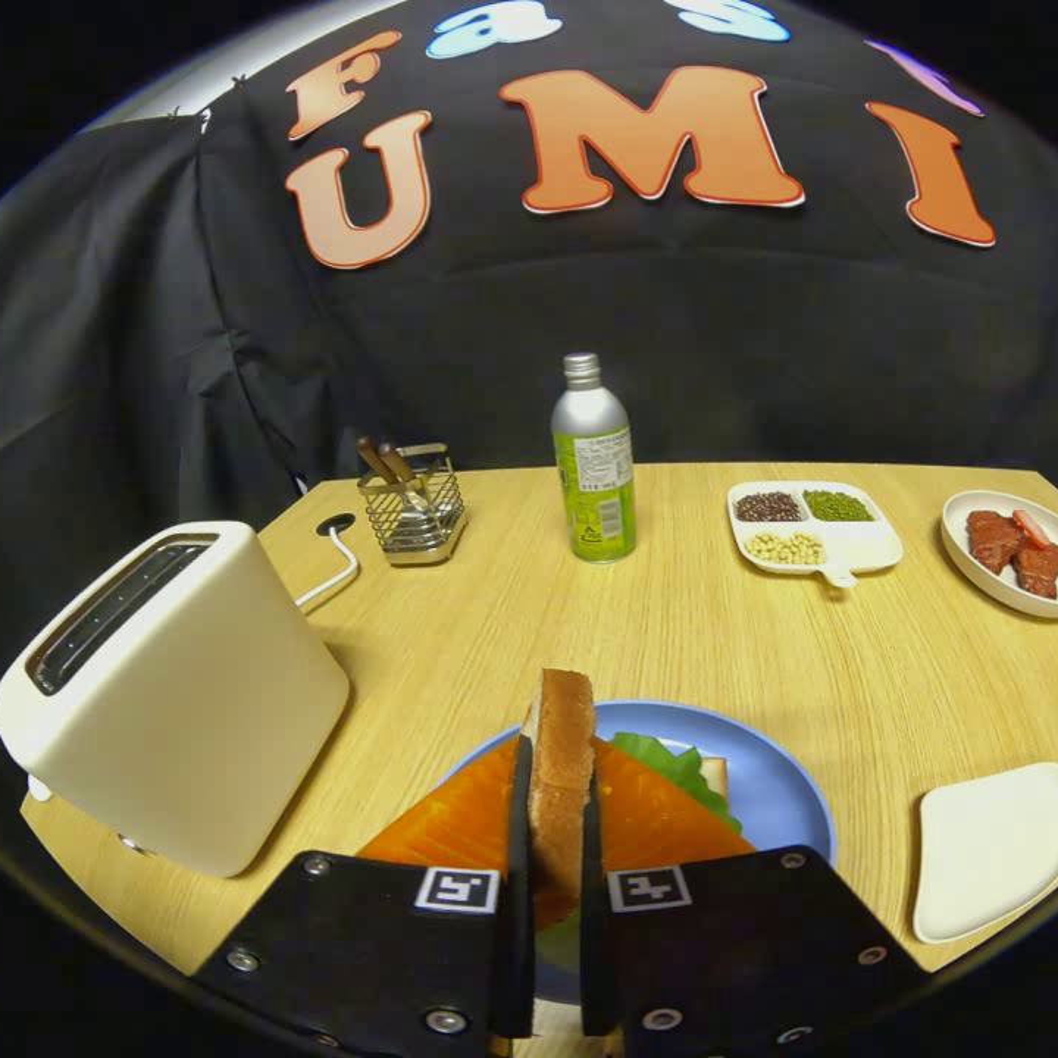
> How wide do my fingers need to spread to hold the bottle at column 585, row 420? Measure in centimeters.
It measures about 6.0 centimeters.
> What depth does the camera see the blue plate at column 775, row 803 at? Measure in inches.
That's 7.8 inches.
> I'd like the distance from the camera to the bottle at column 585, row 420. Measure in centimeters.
The depth is 35.9 centimeters.
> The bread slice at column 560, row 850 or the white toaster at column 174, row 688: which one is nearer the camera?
Should be the bread slice.
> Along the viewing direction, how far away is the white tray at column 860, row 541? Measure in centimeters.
Its depth is about 38.4 centimeters.
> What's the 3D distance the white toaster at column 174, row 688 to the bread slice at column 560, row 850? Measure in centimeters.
That's roughly 18.9 centimeters.
